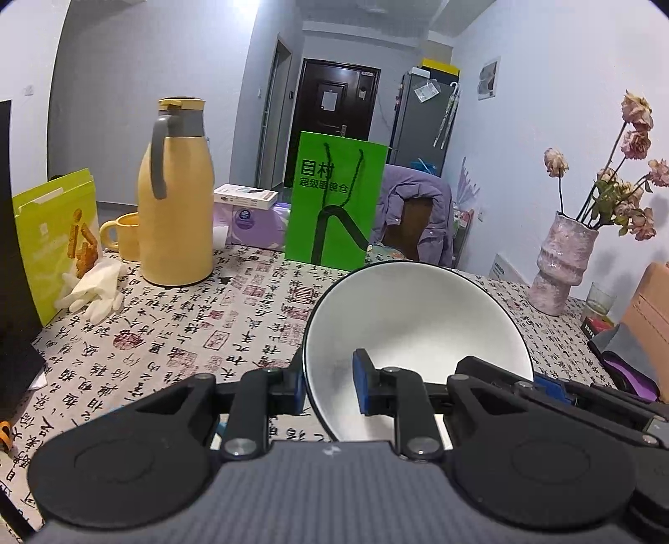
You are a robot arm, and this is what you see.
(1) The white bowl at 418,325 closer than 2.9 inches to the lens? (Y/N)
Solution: N
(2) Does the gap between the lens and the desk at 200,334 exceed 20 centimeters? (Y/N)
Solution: Y
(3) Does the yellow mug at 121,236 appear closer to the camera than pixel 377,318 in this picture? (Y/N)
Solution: N
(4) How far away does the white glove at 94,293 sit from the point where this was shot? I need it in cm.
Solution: approx. 39.3 centimeters
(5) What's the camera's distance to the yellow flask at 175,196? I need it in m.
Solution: approx. 0.430 meters
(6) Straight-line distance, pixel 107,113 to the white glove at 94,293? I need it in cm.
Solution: approx. 336.9 centimeters
